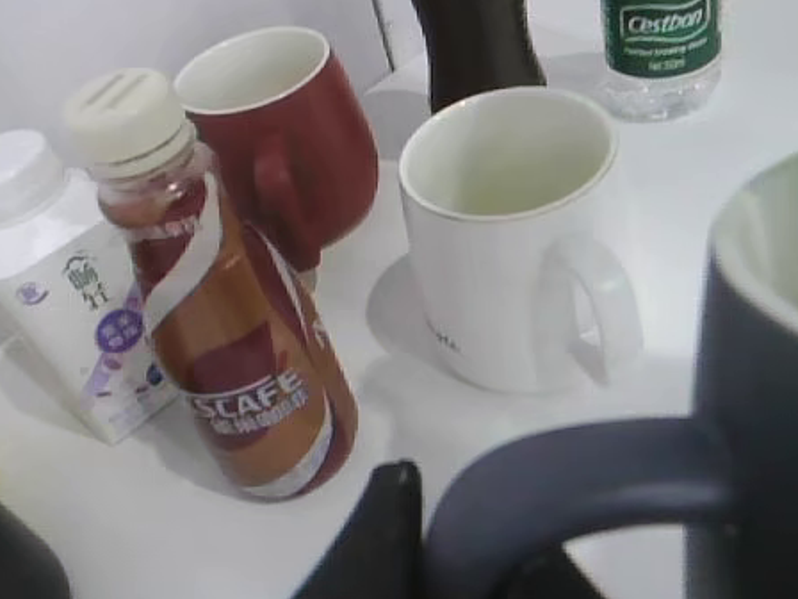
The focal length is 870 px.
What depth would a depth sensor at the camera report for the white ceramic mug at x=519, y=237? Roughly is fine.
0.29 m

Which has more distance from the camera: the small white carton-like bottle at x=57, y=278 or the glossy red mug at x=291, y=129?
The glossy red mug

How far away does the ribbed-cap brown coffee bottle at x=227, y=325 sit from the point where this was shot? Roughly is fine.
0.28 m

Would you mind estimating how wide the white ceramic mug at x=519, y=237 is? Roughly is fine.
0.08 m

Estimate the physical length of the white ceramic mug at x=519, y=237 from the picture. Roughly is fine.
0.12 m

